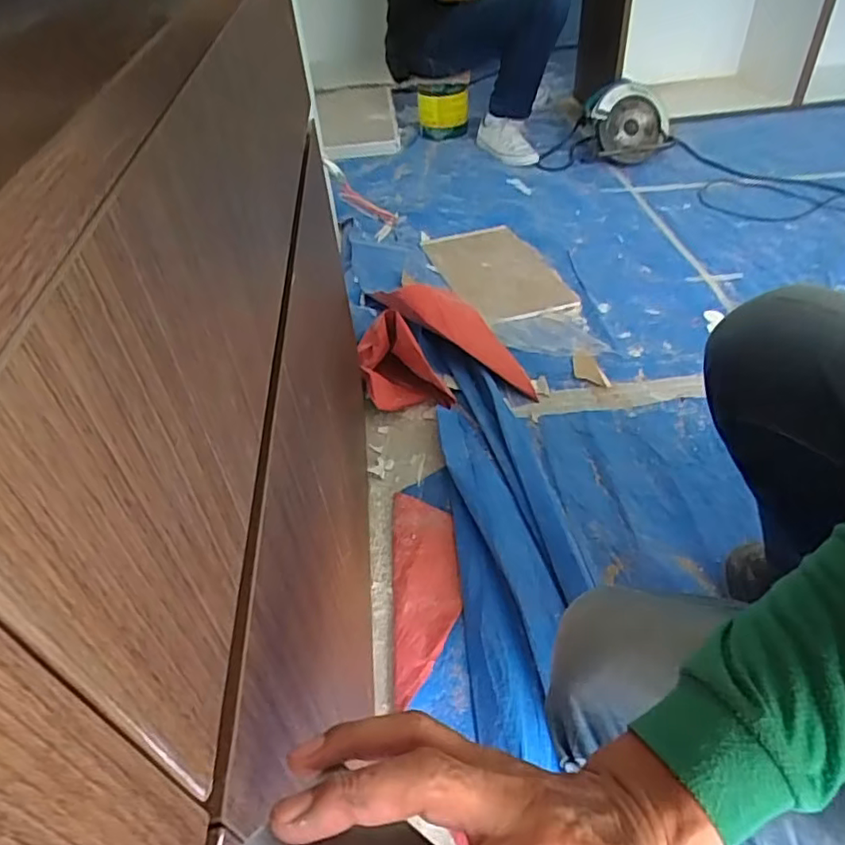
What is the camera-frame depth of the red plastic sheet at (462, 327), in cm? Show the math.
Edges: (362, 379), (530, 379)
True size parallel to the image plane ≈ 29.2 cm
Apparent size = 530 - 362 = 168 px
Focal length ≈ 610 px
Distance = focal length * true size / apparent size = 610 * 29.2 / 168 = 106.0 cm
